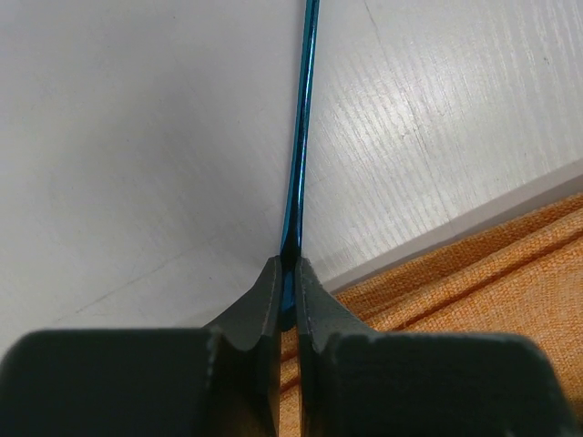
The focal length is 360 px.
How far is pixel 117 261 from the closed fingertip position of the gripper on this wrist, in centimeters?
7.3

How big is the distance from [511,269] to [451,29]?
0.09 metres

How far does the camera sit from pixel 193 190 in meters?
0.14

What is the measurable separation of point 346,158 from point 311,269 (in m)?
0.04

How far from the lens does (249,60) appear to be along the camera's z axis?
12.3cm

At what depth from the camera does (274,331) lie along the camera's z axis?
77 mm

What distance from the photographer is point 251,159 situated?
5.36 inches

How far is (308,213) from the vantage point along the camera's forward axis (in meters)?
0.14

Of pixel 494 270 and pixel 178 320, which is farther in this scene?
pixel 178 320

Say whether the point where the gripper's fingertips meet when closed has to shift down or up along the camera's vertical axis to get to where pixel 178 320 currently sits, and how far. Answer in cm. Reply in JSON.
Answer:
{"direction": "down", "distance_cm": 2.7}

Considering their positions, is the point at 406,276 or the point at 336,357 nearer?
the point at 336,357

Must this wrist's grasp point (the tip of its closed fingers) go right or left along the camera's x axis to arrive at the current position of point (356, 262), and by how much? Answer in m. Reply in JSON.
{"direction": "right", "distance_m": 0.028}

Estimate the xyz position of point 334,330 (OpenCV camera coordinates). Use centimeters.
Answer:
(0.9, 2.2, 7.5)

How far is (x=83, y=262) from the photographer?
151 millimetres

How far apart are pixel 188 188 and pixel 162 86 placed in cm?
3.7

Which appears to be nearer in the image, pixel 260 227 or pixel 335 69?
pixel 335 69

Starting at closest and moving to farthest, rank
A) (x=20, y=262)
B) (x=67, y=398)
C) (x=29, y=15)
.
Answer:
(x=67, y=398)
(x=29, y=15)
(x=20, y=262)

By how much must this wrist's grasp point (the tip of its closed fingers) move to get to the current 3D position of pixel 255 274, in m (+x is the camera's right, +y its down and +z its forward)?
(-0.015, 0.004, 0.004)

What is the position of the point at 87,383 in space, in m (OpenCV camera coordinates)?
(-0.018, 0.014, 0.030)

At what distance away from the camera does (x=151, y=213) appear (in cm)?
14.3

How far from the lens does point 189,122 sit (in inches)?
5.14

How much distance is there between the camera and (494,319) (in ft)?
0.46

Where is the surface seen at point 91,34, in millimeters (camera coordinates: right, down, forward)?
(-69, -64, 120)

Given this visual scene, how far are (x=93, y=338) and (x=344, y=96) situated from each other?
4.59 inches

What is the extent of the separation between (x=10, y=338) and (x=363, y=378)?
197 mm

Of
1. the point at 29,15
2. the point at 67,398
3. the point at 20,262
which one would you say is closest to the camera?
the point at 67,398

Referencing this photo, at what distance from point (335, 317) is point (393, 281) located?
0.07 metres
